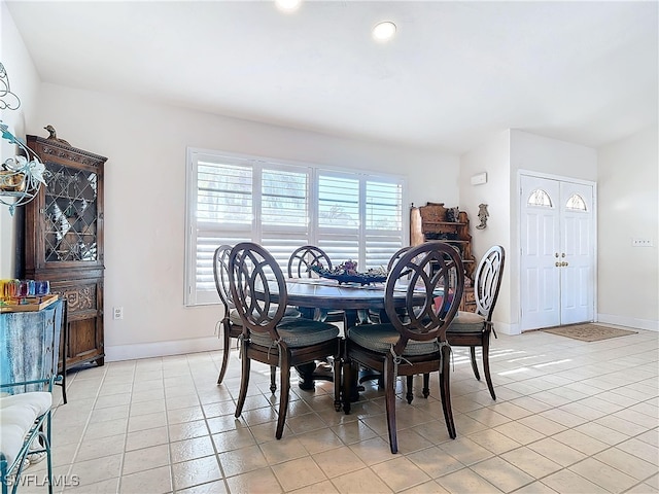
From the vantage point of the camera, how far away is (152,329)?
3.52 m

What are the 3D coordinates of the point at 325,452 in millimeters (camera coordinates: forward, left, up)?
(1838, 19, -1067)

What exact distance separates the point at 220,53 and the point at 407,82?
177 centimetres

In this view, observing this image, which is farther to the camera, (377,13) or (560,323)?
(560,323)

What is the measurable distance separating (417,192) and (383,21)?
8.80 feet

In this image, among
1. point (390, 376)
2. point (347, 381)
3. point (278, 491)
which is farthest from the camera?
point (347, 381)

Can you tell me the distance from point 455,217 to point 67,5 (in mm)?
4672

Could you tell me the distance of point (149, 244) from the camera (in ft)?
11.5

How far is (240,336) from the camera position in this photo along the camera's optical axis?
91.5 inches

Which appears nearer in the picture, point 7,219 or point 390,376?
point 390,376

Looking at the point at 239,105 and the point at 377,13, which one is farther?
the point at 239,105

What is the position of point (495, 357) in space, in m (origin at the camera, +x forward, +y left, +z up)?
(3.55, -1.67, -1.11)

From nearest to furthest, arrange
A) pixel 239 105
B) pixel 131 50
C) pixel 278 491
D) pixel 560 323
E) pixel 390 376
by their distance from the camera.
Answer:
pixel 278 491 < pixel 390 376 < pixel 131 50 < pixel 239 105 < pixel 560 323

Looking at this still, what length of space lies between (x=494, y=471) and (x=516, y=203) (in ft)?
12.4

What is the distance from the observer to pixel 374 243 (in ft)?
15.4

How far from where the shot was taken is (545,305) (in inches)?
194

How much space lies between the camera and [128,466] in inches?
67.1

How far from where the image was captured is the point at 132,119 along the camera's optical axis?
3.46 meters

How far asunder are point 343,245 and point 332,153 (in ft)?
3.82

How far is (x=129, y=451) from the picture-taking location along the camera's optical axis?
1837 mm

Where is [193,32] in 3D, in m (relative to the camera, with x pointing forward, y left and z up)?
(2.69, 1.04, 1.63)

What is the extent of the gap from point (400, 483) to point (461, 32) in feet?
10.5

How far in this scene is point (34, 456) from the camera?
174 centimetres
